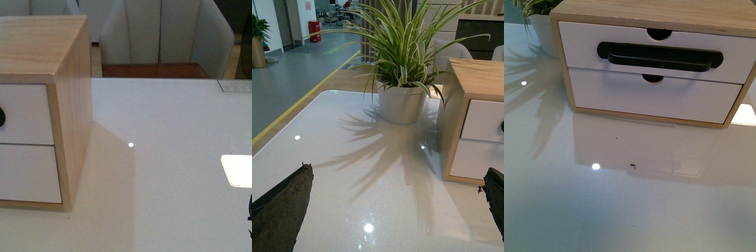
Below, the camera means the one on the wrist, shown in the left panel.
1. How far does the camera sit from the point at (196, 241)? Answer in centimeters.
Around 42.4cm.
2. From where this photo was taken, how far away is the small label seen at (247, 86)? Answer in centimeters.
86.2cm from the camera.
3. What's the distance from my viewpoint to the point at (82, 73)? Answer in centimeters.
Roughly 49.6cm.
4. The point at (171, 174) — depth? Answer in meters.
0.540m, roughly.
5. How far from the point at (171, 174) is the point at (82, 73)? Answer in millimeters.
I'd say 230mm.
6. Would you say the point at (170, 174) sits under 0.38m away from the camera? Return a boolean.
False
